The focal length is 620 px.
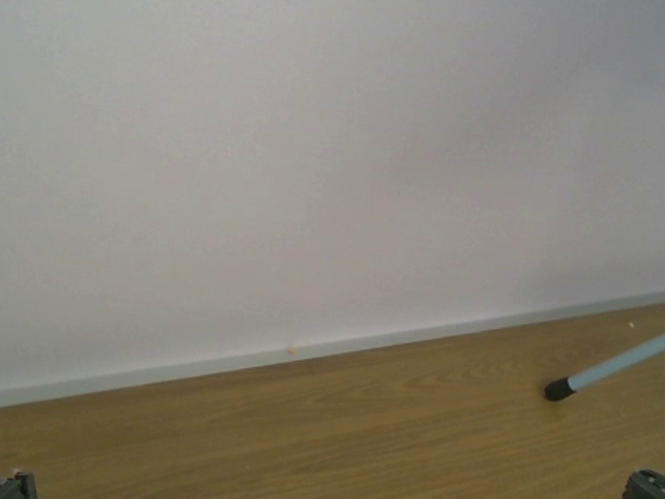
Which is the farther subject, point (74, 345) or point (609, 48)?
point (609, 48)

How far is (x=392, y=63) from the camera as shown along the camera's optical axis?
52.8 cm

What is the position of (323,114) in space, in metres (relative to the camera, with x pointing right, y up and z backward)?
(-0.008, 0.113, -0.526)

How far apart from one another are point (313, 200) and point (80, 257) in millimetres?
207

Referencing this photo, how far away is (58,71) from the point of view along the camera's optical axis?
1.416 feet

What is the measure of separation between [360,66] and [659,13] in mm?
311

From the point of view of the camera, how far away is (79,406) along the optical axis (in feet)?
1.701

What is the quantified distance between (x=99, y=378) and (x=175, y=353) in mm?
73

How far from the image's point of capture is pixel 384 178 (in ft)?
1.918

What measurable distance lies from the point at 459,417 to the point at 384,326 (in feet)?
0.491

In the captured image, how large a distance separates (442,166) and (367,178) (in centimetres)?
7.9

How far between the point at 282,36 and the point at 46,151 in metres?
0.197

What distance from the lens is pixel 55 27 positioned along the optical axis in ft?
1.370

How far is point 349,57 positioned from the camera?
510 mm

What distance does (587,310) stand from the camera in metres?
0.781

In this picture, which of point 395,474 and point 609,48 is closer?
point 395,474

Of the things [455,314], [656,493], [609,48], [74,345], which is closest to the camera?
[656,493]

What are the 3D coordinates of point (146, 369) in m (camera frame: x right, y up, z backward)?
(-0.179, -0.115, -0.584)

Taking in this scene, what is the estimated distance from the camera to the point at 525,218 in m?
0.682

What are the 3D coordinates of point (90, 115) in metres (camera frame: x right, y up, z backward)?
(-0.178, 0.098, -0.455)

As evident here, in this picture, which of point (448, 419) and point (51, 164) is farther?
point (448, 419)

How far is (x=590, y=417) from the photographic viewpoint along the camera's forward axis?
0.594 metres

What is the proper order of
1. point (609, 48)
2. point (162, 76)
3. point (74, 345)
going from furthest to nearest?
point (609, 48) > point (74, 345) > point (162, 76)
